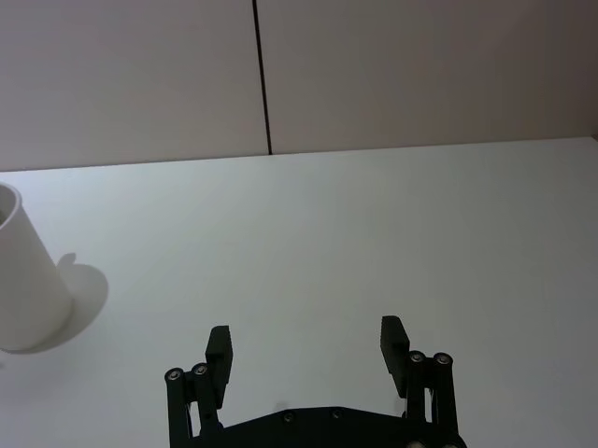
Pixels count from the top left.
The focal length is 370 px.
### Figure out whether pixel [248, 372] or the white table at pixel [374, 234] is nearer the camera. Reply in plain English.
It's pixel [248, 372].

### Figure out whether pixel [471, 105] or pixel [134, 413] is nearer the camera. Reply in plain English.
It's pixel [134, 413].

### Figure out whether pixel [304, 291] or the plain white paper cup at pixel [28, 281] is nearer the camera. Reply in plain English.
It's the plain white paper cup at pixel [28, 281].

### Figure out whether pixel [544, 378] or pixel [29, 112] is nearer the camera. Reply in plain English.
It's pixel [544, 378].

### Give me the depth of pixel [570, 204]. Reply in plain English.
401 millimetres or so.

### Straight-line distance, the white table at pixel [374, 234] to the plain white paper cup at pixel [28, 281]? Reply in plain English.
Around 287 millimetres.

